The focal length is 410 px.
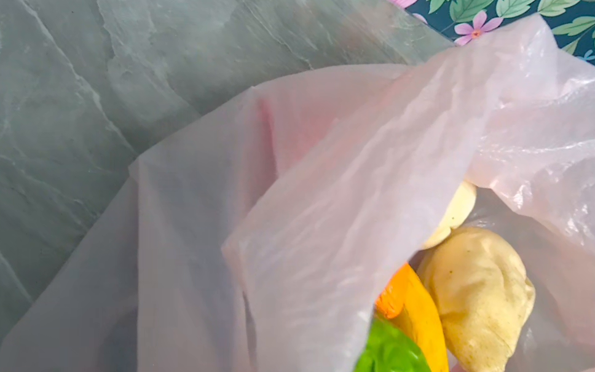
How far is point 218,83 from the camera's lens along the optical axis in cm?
26.0

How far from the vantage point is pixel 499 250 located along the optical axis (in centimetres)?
24.0

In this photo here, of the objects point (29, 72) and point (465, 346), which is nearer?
point (29, 72)

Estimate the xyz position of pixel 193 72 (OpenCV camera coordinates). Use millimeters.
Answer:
(-65, -66, 253)

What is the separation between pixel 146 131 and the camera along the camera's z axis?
219mm

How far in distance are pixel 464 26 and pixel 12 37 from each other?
0.491m

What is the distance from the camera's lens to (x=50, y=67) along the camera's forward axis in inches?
8.01

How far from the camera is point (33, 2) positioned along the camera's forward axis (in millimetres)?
211

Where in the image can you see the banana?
(430, 329)

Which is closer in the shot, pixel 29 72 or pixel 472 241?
pixel 29 72

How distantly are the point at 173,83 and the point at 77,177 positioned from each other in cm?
7.8

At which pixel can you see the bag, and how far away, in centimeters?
(555, 154), 21.0 centimeters

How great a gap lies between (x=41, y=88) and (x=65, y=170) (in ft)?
0.137

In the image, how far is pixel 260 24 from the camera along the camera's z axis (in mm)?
306

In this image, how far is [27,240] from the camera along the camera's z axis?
17.1 centimetres

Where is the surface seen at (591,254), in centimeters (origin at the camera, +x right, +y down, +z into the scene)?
(16.2, 3.5, 23.0)

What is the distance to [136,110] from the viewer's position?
8.69 inches

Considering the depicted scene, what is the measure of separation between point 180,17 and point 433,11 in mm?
353
